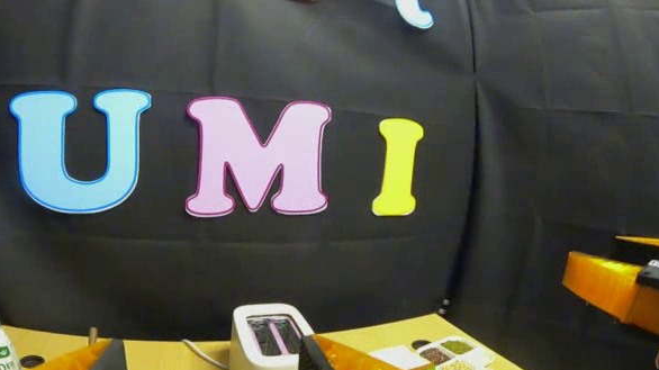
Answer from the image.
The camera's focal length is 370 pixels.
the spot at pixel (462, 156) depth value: 1121 millimeters.
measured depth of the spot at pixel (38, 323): 611 millimeters.
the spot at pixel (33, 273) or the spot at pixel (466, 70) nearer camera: The spot at pixel (33, 273).
